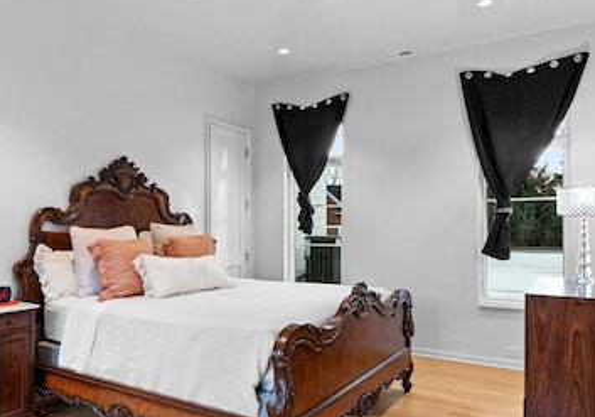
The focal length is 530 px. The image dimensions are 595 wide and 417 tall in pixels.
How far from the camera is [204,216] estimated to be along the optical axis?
5286mm

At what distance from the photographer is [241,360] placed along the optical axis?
2475 mm

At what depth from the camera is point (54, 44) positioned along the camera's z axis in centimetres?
370

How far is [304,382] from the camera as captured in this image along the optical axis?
2.54m

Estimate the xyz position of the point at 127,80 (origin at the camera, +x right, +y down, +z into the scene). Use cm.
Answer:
(-143, -107, 436)

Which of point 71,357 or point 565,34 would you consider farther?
point 565,34

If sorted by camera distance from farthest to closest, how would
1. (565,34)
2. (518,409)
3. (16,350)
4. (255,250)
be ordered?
(255,250)
(565,34)
(518,409)
(16,350)

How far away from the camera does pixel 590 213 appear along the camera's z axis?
3.59 m

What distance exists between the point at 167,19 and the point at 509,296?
12.3ft

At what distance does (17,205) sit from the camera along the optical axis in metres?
3.39

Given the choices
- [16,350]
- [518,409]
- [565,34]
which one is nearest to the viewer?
[16,350]

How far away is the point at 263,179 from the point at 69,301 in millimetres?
3162

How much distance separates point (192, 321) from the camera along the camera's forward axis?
2.70 metres

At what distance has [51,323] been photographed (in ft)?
10.8

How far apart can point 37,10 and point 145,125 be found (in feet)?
4.18

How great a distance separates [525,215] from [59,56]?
4070mm

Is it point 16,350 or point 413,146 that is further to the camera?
point 413,146

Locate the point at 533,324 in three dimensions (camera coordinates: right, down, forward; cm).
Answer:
(129, 65, 313)

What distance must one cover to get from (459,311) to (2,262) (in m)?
3.86

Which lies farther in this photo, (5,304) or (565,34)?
(565,34)

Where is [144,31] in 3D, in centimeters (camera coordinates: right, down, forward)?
(-128, -146, 434)

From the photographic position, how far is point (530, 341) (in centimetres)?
314

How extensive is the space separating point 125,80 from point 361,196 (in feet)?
8.42
